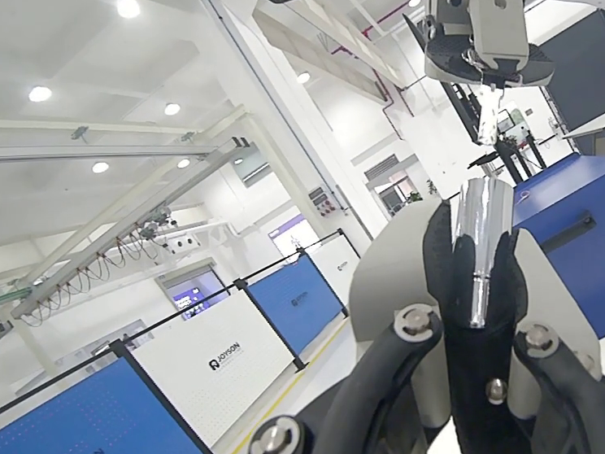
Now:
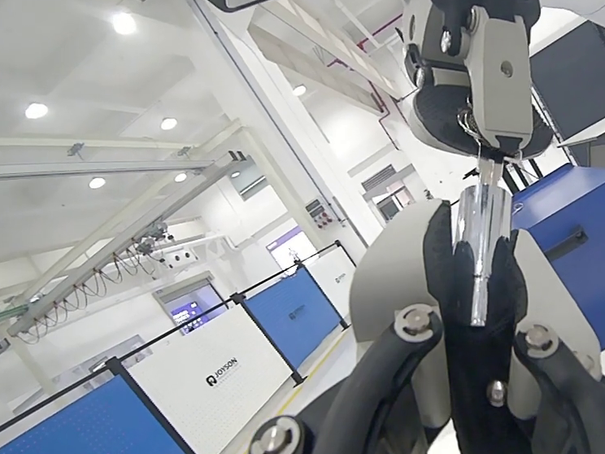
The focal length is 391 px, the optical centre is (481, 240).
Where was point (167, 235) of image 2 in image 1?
[170, 220]
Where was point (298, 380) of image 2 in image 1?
[300, 366]
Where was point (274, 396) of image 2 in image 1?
[276, 381]
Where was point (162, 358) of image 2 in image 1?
[164, 342]
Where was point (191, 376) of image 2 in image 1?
[194, 360]
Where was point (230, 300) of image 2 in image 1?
[232, 286]
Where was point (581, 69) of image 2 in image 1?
[588, 60]
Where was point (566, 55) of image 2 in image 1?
[574, 45]
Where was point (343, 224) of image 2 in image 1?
[346, 213]
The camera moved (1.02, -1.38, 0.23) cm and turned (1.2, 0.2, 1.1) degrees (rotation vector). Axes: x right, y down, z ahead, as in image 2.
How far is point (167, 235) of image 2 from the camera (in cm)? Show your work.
Same point in image 1: (170, 220)
Lens distortion: too large to triangulate
Estimated depth ≈ 557.2 cm
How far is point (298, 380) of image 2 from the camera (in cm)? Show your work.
Same point in image 1: (300, 366)
Lens distortion: small
With the camera's turn undone = (300, 366) rotated by (-1.2, -0.2, -1.1) degrees = (300, 379)
Shift in x = 300 − 298 = 2 px, too small to triangulate
Estimated depth ≈ 416.7 cm
